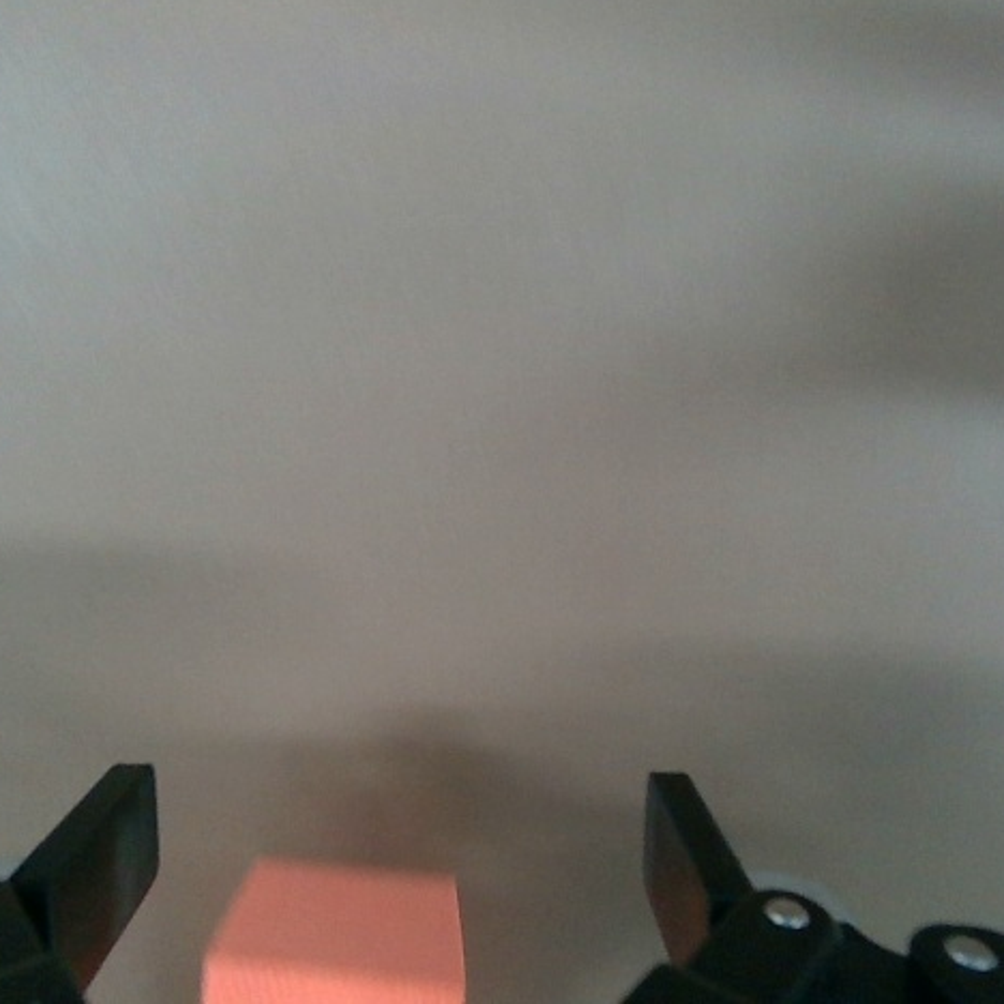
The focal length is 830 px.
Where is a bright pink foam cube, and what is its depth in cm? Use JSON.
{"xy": [312, 934], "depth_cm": 20.8}
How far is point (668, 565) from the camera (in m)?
0.239
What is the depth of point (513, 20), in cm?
22.3
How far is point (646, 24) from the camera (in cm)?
22.5
